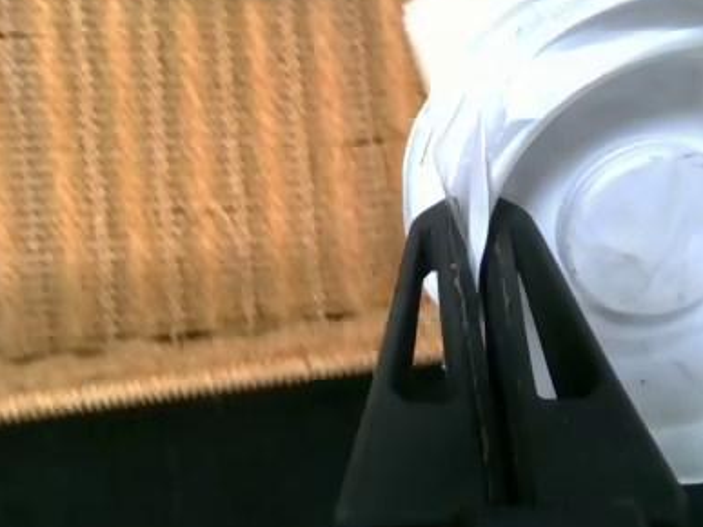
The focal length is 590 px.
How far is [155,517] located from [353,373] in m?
0.106

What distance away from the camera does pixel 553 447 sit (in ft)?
0.229

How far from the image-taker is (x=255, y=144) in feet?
0.845

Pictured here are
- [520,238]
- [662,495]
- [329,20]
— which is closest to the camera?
[662,495]

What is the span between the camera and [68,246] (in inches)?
10.20

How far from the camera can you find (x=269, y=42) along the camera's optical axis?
25.6 cm

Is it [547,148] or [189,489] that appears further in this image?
[189,489]

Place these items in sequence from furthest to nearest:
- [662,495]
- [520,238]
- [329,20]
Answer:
1. [329,20]
2. [520,238]
3. [662,495]

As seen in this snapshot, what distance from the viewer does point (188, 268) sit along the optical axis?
0.853 feet

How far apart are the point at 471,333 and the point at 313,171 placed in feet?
0.589

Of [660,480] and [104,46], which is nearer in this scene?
[660,480]

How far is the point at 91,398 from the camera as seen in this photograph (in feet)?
0.659

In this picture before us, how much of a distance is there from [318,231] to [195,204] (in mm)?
53

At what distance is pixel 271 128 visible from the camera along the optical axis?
0.843ft

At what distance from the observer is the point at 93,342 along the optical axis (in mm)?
261

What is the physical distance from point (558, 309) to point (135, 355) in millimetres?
201

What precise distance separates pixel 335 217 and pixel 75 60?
126 mm

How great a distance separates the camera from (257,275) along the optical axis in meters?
0.260

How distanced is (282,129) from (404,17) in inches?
2.89

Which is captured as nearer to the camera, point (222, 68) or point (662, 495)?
point (662, 495)

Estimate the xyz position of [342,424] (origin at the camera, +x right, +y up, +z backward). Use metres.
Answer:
(-0.003, -0.072, -0.268)

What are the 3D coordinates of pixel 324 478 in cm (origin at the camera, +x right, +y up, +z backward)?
(-1.1, -9.6, -26.9)

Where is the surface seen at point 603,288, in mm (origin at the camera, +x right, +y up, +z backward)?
(59, -6, -131)
